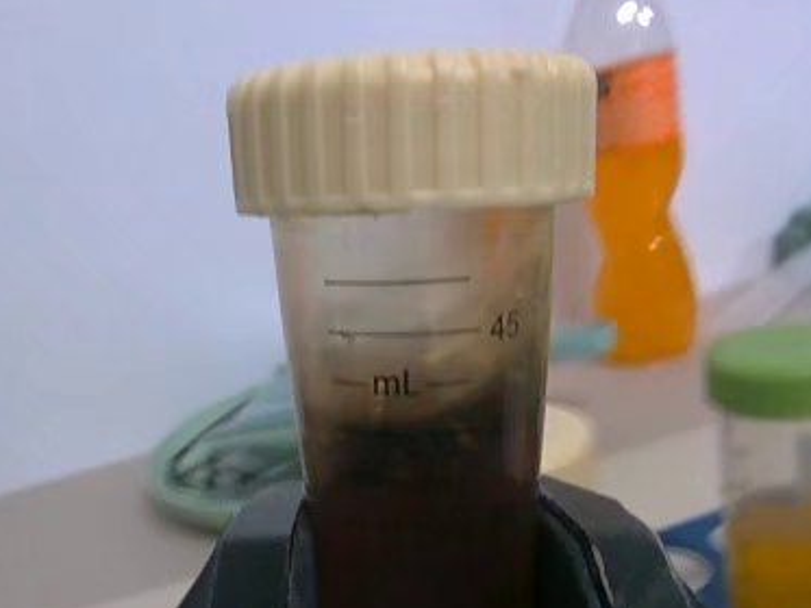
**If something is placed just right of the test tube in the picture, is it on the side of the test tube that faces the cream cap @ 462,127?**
No

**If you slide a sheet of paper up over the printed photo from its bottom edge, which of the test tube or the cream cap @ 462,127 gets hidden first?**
The test tube

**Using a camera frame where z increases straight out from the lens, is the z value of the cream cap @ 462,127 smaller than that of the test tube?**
Yes

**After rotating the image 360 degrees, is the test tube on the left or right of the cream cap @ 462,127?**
Right

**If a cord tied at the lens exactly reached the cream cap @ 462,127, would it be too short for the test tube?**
Yes

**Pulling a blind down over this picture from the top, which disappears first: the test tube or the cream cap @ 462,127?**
The cream cap

